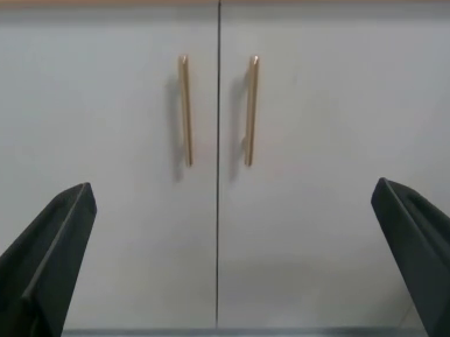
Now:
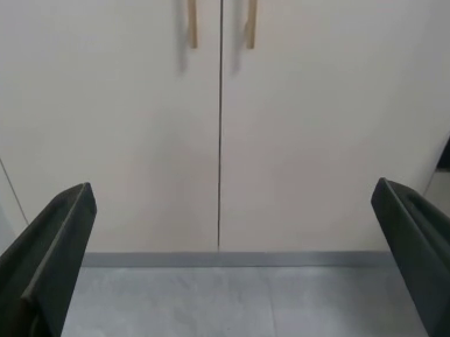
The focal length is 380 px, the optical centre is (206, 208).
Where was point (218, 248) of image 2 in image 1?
[216, 324]
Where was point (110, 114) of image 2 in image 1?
[103, 216]
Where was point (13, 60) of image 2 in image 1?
[2, 171]
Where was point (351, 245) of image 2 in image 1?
[352, 320]
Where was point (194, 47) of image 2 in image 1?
[189, 164]
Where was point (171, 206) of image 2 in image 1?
[168, 290]
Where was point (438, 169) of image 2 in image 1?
hidden
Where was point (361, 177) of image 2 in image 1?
[363, 265]
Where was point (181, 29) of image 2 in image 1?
[176, 144]
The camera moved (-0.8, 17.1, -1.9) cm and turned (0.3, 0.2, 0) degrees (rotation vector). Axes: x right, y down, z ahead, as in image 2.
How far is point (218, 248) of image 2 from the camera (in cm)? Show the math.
In image 1: (216, 324)
Lens distortion: small
Corrected for the turn = (216, 324) rotated by (-0.3, -0.2, 0) degrees = (215, 326)
Parallax in y = 326 − 248 = 78 px
Pixels from centre = 326 − 208 = 118 px
Depth = (focal length × move down − pixels from centre × move ahead) ÷ parallax = (380 × 17.1 − 118 × (-1.9)) ÷ 78 = (6498 − (-224.2)) ÷ 78 = 6722.2 ÷ 78 = 86.2 cm
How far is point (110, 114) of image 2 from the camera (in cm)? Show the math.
In image 1: (103, 216)
Lens distortion: small
Corrected for the turn = (103, 216) rotated by (-0.3, -0.2, 0) degrees = (102, 218)
Parallax in y = 218 − 114 = 104 px
Pixels from centre = 218 − 208 = 10 px
Depth = (focal length × move down − pixels from centre × move ahead) ÷ parallax = (380 × 17.1 − 10 × (-1.9)) ÷ 104 = (6498 − (-19)) ÷ 104 = 6517 ÷ 104 = 62.7 cm
